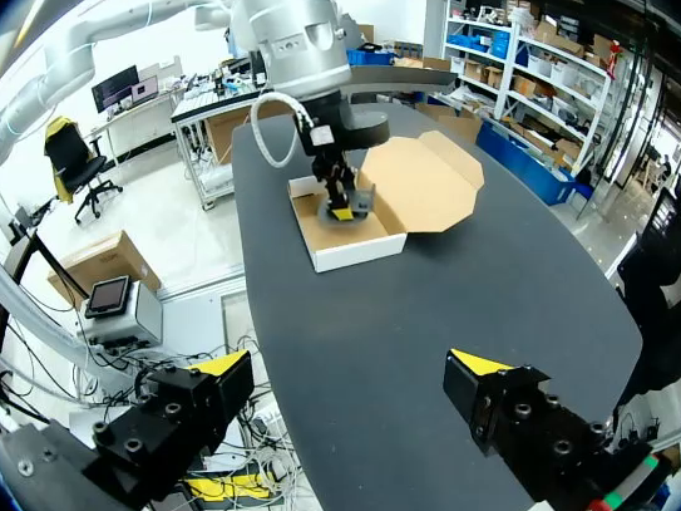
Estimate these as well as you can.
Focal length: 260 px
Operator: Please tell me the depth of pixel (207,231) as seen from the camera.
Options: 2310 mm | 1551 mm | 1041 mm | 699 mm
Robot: 1551 mm
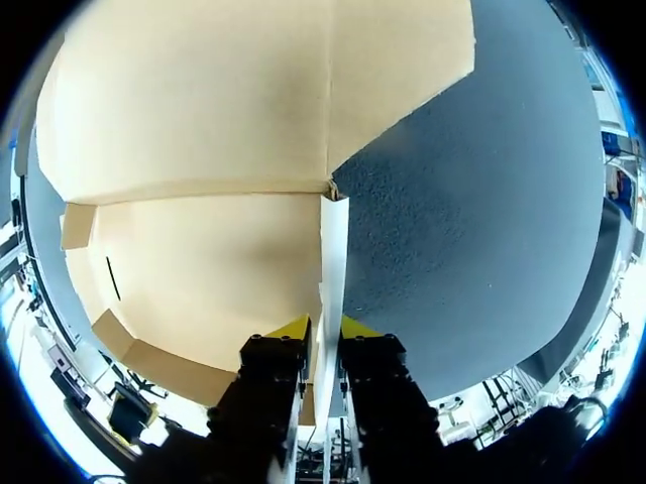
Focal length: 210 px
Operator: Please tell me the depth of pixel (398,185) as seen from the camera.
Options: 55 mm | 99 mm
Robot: 99 mm
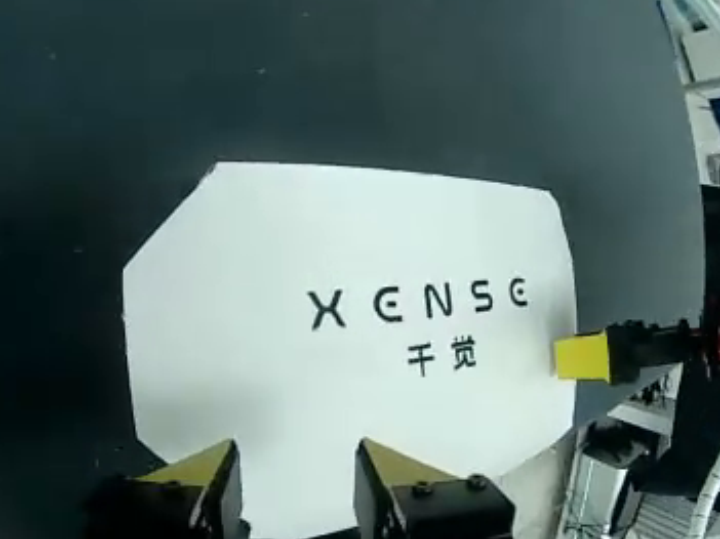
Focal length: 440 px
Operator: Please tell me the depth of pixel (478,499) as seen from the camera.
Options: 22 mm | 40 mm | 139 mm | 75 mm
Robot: 75 mm
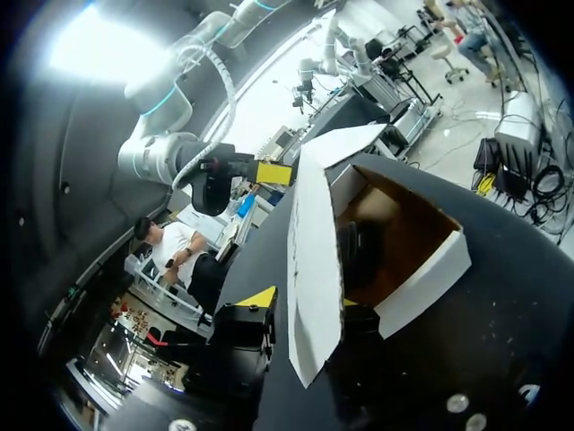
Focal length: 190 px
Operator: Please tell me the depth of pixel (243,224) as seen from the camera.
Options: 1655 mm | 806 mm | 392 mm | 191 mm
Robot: 1655 mm
